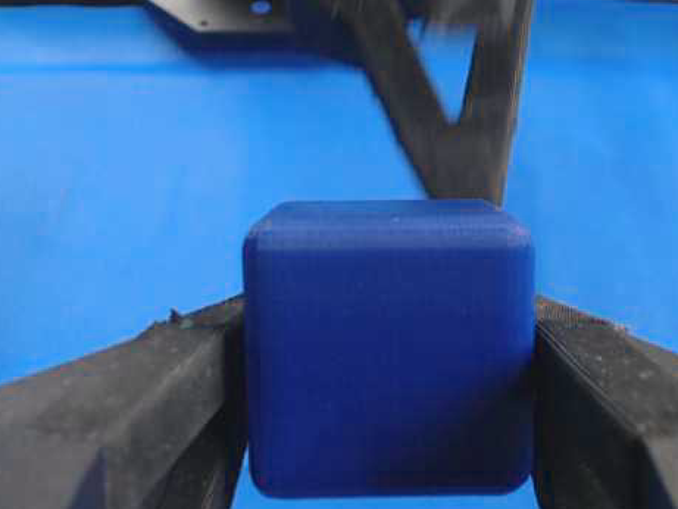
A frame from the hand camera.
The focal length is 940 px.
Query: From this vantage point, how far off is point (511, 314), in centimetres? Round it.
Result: Approximately 14 cm.
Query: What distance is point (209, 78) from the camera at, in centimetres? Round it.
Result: Approximately 56 cm.
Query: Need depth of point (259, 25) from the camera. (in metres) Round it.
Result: Approximately 0.56 m.
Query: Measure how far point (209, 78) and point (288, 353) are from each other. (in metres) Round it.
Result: Approximately 0.44 m.
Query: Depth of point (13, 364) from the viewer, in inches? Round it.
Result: Approximately 17 in.
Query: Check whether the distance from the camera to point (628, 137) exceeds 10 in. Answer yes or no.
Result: Yes.
